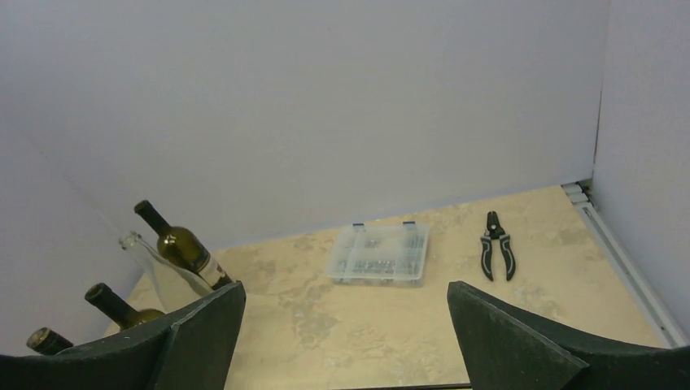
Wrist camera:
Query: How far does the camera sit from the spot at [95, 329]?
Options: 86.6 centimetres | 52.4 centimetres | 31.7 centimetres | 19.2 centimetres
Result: 86.6 centimetres
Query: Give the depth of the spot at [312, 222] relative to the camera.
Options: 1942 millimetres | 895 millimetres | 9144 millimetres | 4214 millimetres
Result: 895 millimetres
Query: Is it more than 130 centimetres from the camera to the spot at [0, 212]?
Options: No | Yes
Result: No
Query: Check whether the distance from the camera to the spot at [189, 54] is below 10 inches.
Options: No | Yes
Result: No
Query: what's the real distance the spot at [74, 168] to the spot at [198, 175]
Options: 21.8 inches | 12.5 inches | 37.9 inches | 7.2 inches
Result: 12.5 inches
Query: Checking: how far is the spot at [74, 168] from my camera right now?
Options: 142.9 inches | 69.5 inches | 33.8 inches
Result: 33.8 inches
